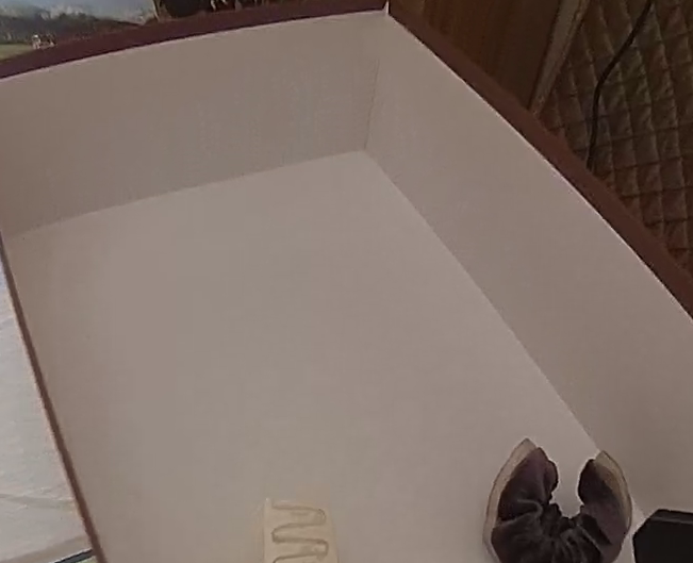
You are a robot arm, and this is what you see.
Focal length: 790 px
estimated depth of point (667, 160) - 727 mm
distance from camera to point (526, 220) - 390 mm
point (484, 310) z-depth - 435 mm
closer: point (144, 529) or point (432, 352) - point (144, 529)
